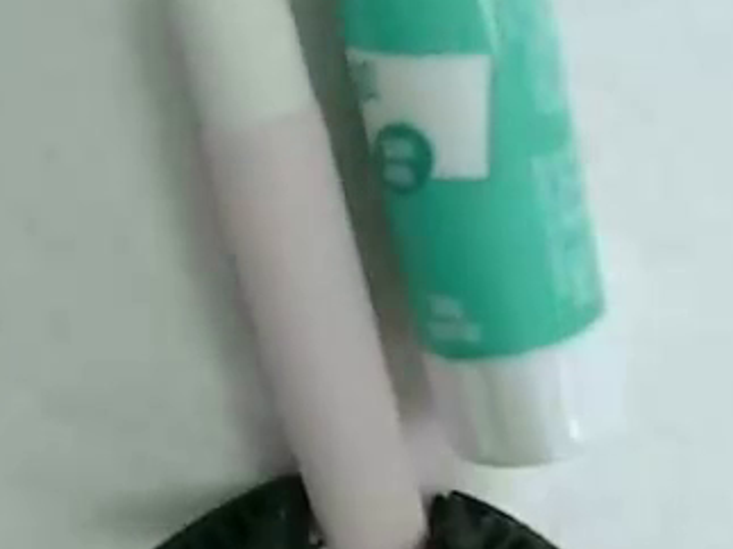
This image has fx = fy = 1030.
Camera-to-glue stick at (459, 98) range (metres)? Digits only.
0.11
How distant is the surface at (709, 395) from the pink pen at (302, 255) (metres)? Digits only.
0.07
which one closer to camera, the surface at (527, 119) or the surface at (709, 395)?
surface at (527, 119)
